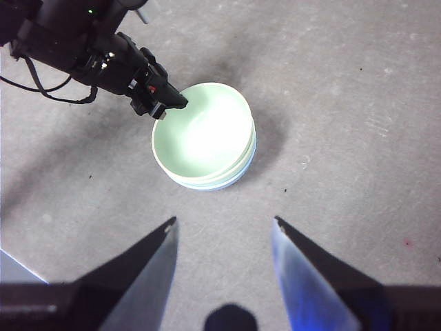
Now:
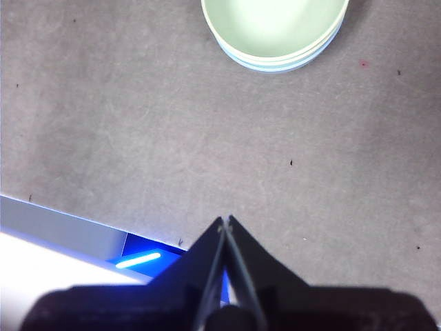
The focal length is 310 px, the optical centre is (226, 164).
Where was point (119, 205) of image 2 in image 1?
hidden
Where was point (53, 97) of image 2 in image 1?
[119, 195]
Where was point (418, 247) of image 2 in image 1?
out of view
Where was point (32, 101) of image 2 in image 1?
[99, 193]
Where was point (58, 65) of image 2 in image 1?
[133, 169]
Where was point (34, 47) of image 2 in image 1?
[117, 149]
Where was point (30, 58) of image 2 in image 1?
[110, 158]
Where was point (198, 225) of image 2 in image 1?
out of view
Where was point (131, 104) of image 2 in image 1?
[188, 220]
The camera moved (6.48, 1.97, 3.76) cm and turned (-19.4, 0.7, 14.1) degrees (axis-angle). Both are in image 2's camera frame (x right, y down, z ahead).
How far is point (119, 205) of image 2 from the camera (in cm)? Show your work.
Match in image 1: hidden, so can't triangulate
Depth by eye ≈ 39.5 cm
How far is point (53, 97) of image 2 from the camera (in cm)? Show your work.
Match in image 1: (119, 195)
Lens distortion: small
With the camera's turn undone = (119, 195) rotated by (19.4, -0.7, -14.1) degrees = (112, 116)
Shift in x = 112 - 53 = 59 px
Pixels from centre = 112 - 226 = -114 px
Depth = (focal length · move right - pixels from centre · move ahead) / shift = (310 · 6.48 - (-114) · 3.76) / 59 = (2008.8 - (-428.64)) / 59 = 2437.44 / 59 = 41.3 cm
